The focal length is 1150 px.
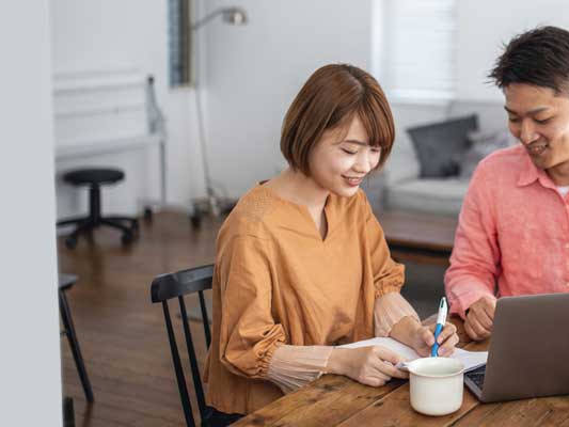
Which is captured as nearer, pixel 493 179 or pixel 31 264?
pixel 31 264

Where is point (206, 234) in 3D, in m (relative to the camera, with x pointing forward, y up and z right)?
(6.53, -0.12, -0.44)

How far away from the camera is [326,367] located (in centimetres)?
177

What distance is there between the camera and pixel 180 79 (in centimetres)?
749

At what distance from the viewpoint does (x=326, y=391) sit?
1.69 meters

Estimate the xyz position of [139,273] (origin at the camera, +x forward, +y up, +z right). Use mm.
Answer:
(5486, -288, -692)

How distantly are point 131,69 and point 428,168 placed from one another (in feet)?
6.47

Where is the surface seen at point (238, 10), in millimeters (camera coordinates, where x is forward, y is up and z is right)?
(7186, 1271, -287)

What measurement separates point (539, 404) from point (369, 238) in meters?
0.55

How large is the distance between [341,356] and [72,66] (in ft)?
16.4

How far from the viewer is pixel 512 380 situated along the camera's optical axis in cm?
163

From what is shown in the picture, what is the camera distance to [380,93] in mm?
1855

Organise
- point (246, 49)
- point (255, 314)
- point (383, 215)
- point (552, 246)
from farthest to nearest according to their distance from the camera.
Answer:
point (246, 49)
point (383, 215)
point (552, 246)
point (255, 314)

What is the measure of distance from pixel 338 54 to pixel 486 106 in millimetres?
1180

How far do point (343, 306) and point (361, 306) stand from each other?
0.08 m

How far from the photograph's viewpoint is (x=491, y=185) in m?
2.22

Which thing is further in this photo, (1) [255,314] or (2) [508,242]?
(2) [508,242]

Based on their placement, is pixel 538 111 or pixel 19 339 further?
pixel 538 111

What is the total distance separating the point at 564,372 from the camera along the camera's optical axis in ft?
5.41

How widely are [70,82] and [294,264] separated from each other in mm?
4655

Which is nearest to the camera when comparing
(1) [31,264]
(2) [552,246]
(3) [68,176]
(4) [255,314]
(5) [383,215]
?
(1) [31,264]

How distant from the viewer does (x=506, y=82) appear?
6.52 feet

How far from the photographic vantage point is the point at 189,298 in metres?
5.07
